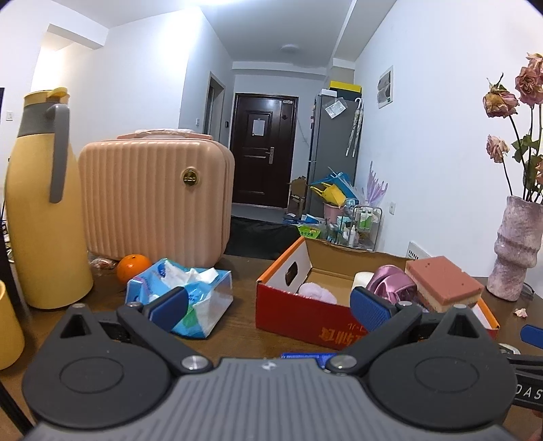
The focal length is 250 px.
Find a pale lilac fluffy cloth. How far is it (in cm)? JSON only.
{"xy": [317, 292], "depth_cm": 30.3}
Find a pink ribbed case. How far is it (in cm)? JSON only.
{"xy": [156, 197], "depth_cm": 38.3}
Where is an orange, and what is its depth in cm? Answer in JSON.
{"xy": [133, 267], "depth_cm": 34.6}
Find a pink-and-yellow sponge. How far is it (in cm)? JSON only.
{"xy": [441, 283], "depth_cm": 24.6}
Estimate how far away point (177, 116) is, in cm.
235.3
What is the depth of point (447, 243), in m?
0.990
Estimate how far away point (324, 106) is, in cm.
267.2
